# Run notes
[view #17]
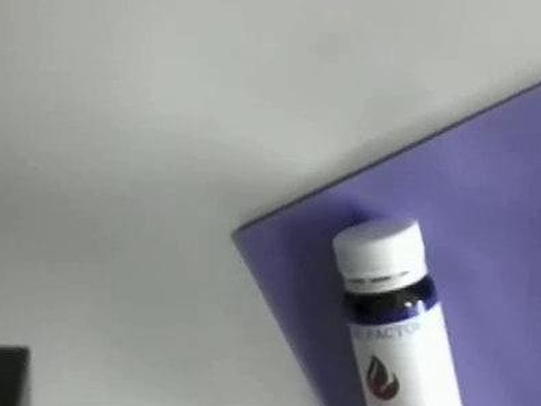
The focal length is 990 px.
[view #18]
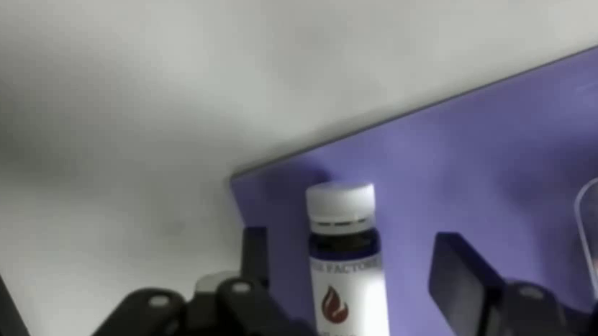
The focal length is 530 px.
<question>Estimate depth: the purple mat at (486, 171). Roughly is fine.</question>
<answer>184 mm</answer>
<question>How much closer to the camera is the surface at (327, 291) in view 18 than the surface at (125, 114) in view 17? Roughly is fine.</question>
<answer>110 mm</answer>
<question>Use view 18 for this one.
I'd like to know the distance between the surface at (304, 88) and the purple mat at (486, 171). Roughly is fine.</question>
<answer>68 mm</answer>
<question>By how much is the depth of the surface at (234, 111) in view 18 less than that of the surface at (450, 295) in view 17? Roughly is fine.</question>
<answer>101 mm</answer>
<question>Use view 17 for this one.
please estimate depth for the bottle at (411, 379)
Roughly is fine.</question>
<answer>253 mm</answer>
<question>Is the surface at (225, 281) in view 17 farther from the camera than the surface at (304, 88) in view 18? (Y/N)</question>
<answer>Y</answer>
